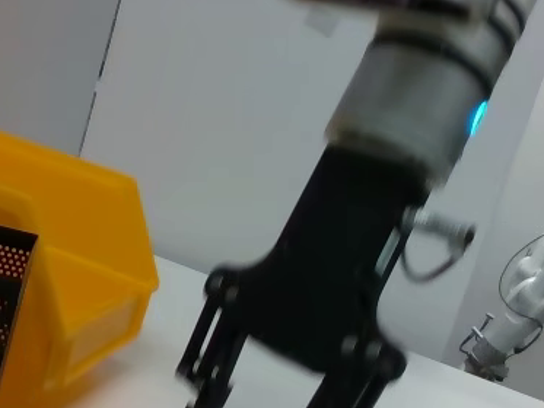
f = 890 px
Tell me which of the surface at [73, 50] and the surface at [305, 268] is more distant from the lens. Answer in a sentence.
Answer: Looking at the surface at [73, 50] and the surface at [305, 268], the one further back is the surface at [73, 50].
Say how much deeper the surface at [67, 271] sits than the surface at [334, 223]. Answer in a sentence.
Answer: With the surface at [334, 223] set to zero depth, the surface at [67, 271] sits at 0.177 metres.
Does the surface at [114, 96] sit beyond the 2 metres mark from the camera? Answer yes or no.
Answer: No
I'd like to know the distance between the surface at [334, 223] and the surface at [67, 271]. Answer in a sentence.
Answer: The surface at [334, 223] and the surface at [67, 271] sit about 0.239 metres from each other.
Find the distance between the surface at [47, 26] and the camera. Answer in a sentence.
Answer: Measured from the camera, the surface at [47, 26] is 0.750 metres away.
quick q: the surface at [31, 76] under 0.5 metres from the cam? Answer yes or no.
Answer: No
